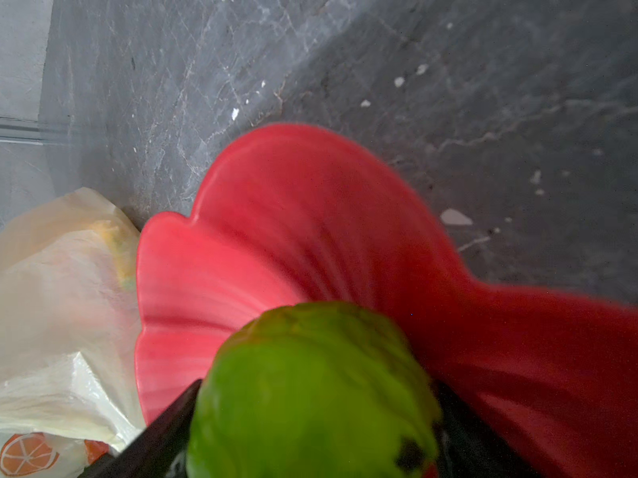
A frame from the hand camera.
distance the surface at <105, 221> and the surface at <15, 121>
I need it in m. Digits only.
0.569
Compute the depth of the surface at <15, 121> in camera coordinates. I need it in m. Digits only.
0.555
closest to cam between the surface at <165, 78> and the surface at <156, 205>?
surface at <165, 78>
Is the surface at <378, 128> more in the foreground than the surface at <556, 125>? Yes or no?
No.
How far from the camera would you say the surface at <636, 175> is (m)? Digits only.
0.061
how far away is the surface at <105, 221> from the camera in this shot
I need it in m. Digits only.
0.249
